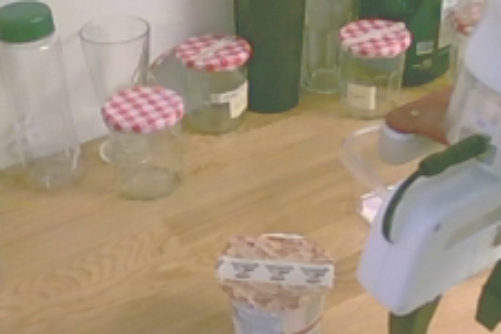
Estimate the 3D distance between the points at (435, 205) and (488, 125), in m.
0.051
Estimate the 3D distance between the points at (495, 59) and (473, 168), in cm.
6.3
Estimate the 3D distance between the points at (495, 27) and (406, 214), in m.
0.104
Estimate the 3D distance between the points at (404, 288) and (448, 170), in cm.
6.8
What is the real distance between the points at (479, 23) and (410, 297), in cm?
15.2
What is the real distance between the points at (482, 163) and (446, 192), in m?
0.030
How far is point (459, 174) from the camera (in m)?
0.476
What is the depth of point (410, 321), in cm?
54.8
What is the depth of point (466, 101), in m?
0.470
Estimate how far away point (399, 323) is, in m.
0.561
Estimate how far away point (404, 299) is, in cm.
48.8
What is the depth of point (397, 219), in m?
0.463
